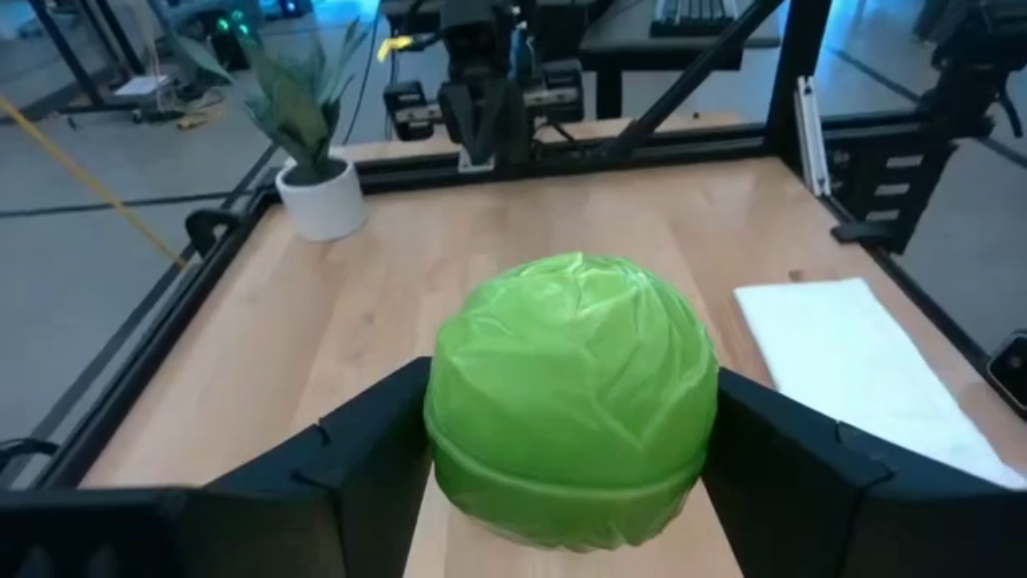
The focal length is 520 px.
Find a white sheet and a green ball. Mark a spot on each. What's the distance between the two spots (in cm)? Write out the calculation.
White sheet: pixel (846, 366), depth: about 41.0 cm
Green ball: pixel (572, 400), depth: about 7.0 cm
Gap across the image: about 25.8 cm
Depth gap = 41.0 - 7.0 = 34.0 cm
Straight-line distance = sqrt(gap across the image^2 + depth gap^2) = sqrt(25.8^2 + 34.0^2) = 42.7 cm
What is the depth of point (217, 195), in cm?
272.4
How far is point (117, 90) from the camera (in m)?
3.900
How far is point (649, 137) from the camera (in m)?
0.736
